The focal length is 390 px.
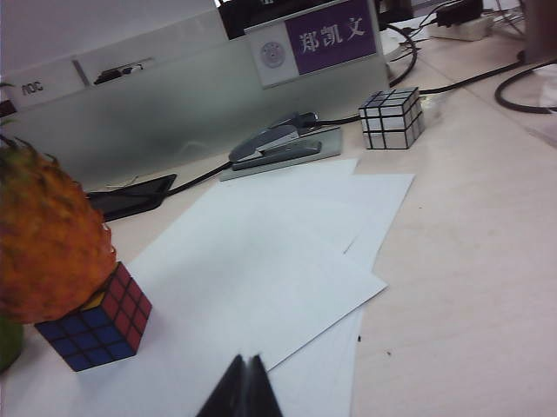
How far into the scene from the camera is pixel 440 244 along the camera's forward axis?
0.33 meters

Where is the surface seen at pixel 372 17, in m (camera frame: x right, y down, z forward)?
(0.127, -0.270, 0.566)

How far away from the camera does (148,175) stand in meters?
0.71

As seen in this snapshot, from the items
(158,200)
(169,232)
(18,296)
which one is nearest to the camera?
(18,296)

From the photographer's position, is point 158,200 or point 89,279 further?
point 158,200

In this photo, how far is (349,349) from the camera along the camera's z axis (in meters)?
0.27

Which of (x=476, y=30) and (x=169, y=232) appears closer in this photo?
(x=169, y=232)

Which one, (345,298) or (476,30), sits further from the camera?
(476,30)

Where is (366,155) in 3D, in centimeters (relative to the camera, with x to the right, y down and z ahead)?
(10.6, -6.7, 50.7)

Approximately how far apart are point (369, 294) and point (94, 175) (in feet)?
1.95

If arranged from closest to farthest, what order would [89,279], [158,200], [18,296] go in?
[18,296] → [89,279] → [158,200]

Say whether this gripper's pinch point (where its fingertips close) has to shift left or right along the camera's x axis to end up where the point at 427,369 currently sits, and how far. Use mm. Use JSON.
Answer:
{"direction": "right", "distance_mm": 96}

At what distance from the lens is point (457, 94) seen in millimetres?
585

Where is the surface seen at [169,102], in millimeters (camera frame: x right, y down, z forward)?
(-186, -170, 647)

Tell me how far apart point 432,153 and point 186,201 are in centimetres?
33.0

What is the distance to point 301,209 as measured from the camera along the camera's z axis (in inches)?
17.40

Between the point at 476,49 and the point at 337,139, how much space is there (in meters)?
0.38

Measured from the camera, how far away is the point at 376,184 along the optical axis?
1.439 ft

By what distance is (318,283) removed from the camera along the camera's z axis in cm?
33.2

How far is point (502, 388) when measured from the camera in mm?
217

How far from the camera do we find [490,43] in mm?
740

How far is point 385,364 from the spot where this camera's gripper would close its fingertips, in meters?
0.18

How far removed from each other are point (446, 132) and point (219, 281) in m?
0.33

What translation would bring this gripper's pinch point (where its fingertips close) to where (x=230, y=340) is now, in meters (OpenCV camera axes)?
(-0.033, 0.067, 0.212)

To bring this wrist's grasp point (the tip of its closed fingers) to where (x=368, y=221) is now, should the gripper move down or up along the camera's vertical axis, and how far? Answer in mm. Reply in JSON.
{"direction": "up", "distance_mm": 24}

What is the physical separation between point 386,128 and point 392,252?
205mm

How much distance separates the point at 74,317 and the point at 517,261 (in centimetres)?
33.1
